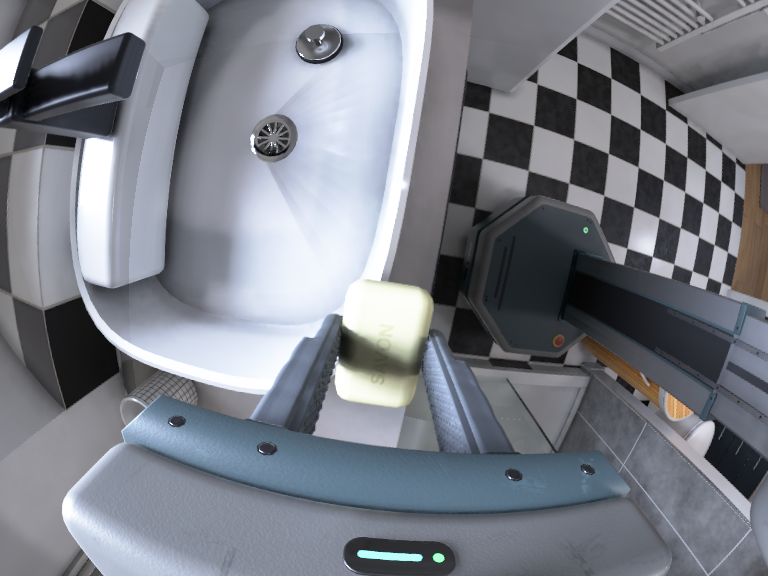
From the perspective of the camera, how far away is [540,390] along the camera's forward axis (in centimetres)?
127.5

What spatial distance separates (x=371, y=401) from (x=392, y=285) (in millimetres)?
73

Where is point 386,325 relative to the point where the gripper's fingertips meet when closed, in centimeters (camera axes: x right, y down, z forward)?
(0.2, -1.2, -2.5)

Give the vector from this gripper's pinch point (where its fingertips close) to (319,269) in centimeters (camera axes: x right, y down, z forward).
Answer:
(-6.9, -5.3, 13.9)

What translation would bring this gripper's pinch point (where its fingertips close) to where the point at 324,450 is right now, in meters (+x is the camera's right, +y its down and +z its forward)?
(-0.013, 0.004, -0.138)

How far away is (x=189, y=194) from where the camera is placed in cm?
32.5

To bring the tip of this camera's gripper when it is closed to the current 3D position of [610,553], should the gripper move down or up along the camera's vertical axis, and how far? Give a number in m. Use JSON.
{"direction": "down", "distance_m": 0.020}

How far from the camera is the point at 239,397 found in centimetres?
41.1

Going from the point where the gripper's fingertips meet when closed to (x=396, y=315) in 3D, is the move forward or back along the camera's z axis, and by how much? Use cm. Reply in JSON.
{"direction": "back", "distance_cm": 2.6}

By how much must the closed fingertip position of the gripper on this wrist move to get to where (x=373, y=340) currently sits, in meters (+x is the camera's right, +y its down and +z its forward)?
(-0.005, -0.003, -0.023)

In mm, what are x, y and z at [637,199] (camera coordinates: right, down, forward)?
(1196, -417, 1166)

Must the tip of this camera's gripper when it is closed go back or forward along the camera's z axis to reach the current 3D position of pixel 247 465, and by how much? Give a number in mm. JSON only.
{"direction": "back", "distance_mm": 149}

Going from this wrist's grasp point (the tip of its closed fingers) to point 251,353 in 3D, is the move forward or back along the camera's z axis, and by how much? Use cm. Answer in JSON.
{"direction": "forward", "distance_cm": 9.2}

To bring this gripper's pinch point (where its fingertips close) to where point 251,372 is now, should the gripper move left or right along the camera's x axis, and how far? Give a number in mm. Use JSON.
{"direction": "left", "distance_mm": 116}

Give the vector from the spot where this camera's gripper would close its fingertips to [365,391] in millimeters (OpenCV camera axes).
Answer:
(-10, 30, -15)

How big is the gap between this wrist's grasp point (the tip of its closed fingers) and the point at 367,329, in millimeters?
27

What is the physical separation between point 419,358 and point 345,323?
1.91 inches

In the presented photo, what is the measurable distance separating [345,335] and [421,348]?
0.045 m

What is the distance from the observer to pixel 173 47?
225 millimetres

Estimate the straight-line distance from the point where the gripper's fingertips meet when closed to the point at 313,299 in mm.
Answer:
167
